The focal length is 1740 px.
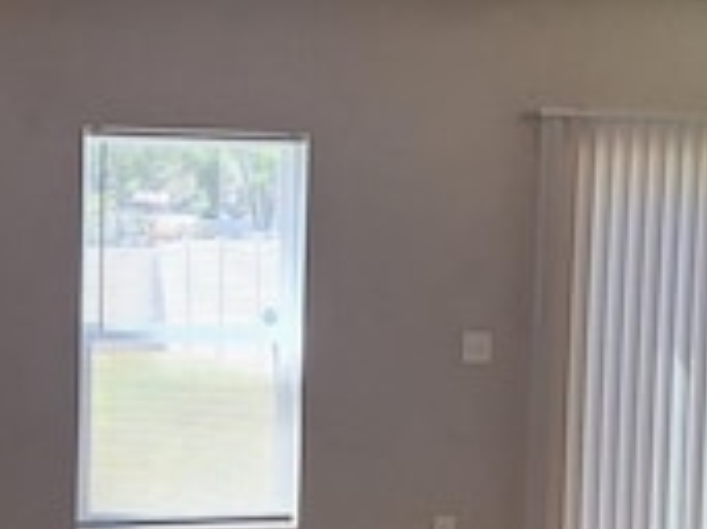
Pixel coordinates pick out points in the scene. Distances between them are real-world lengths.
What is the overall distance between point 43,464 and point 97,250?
29.2 inches

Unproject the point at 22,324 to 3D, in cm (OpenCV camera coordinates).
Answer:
(-109, 20, 566)

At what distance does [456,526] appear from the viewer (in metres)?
6.26

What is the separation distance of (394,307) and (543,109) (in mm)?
874

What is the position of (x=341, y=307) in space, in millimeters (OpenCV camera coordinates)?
(-48, 151, 6047)

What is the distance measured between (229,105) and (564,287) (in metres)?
1.37

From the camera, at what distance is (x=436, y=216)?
6153 mm

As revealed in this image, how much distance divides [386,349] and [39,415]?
124 cm

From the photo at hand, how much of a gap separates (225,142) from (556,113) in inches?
46.2

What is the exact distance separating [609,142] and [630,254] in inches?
15.8

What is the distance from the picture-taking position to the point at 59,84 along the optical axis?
223 inches

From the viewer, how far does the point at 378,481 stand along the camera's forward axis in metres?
6.14

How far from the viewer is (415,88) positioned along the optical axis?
611 centimetres

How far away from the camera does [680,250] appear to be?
6.40 meters

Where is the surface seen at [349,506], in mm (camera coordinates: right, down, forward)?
(-19, 849, 6114)

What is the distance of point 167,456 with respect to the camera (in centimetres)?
597

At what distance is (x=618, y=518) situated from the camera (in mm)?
6383

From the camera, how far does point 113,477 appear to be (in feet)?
19.4
